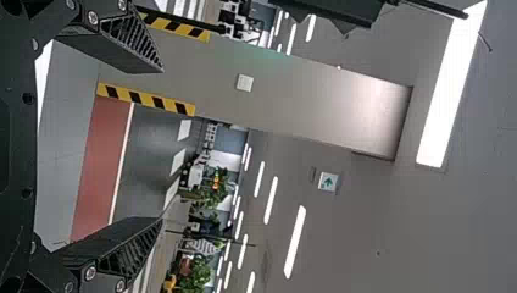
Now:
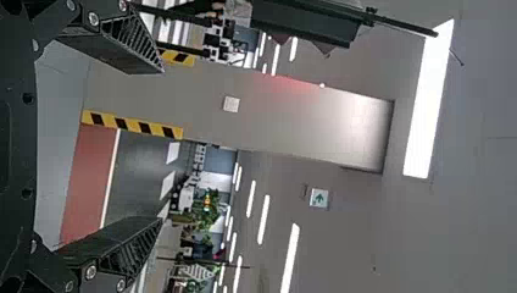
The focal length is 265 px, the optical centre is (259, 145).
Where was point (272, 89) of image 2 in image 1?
[287, 70]
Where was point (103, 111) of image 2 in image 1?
[117, 85]
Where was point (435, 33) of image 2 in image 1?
[465, 15]
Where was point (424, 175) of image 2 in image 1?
[438, 164]
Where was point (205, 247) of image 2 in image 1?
[212, 223]
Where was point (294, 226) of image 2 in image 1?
[301, 208]
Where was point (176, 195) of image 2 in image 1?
[186, 172]
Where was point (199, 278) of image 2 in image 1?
[205, 253]
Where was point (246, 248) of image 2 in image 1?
[252, 227]
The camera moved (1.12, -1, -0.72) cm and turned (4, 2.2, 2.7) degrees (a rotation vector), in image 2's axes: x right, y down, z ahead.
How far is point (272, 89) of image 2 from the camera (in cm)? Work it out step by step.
Same point in image 1: (287, 70)
Lens distortion: small
With the camera's turn undone = (287, 70) rotated by (-4, -2.2, -2.7) degrees = (273, 89)
Shift in x = 273 - 272 = 1 px, too small to triangulate
Estimated depth ≈ 226.6 cm
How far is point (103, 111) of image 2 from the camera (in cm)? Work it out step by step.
Same point in image 1: (117, 85)
Lens distortion: small
With the camera's turn undone = (117, 85) rotated by (-4, -2.2, -2.7) degrees = (103, 110)
Shift in y = 110 - 111 = -1 px, too small to triangulate
Estimated depth ≈ 202.9 cm
